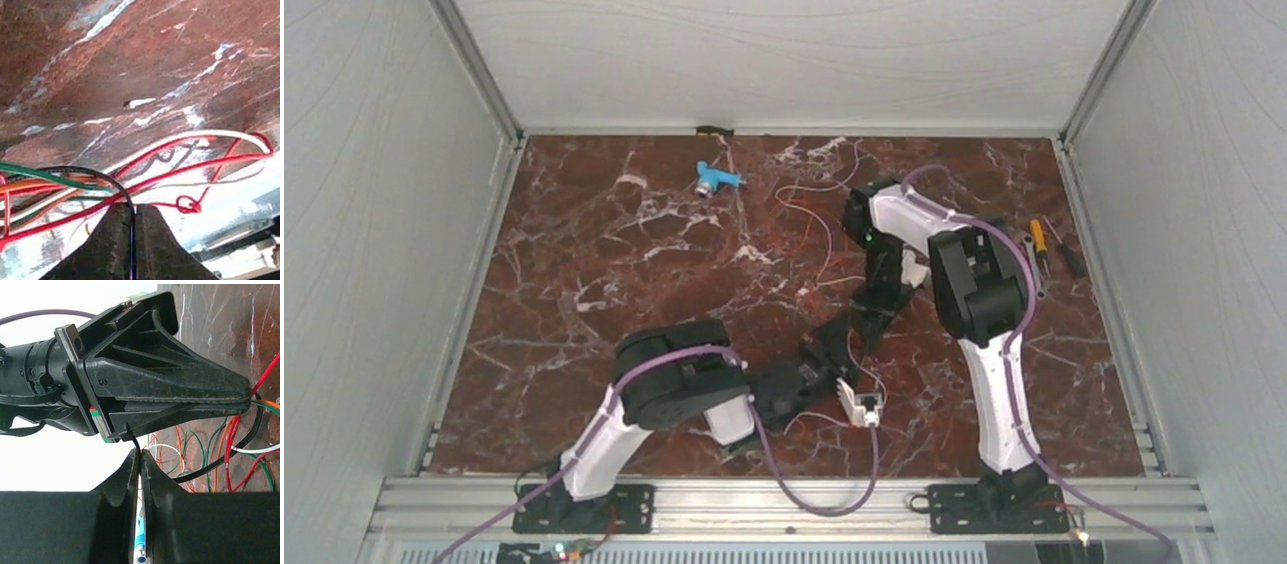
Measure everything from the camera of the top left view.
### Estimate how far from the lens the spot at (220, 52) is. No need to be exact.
14 centimeters

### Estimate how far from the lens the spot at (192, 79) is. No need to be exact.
15 centimeters

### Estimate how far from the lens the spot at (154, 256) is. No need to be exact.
10 centimeters

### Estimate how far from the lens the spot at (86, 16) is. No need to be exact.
10 centimeters

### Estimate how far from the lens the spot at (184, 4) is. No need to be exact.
10 centimeters

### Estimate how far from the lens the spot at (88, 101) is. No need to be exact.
13 centimeters

